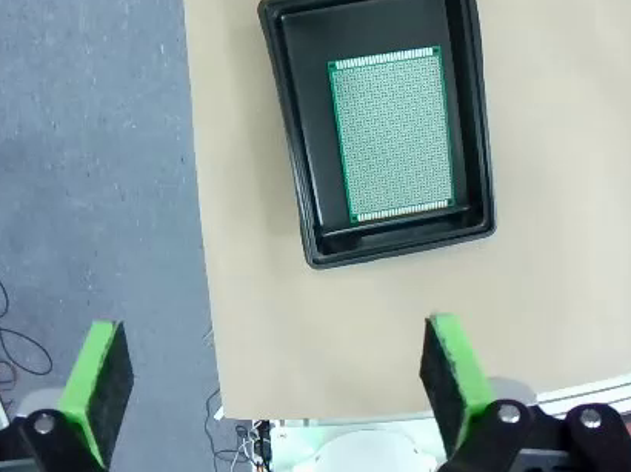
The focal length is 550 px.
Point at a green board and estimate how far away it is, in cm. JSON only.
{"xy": [390, 97], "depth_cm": 37.9}
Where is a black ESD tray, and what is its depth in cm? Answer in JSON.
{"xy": [410, 9], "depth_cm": 35.9}
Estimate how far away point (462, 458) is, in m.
0.082
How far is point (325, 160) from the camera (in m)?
0.391
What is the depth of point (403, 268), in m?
0.418
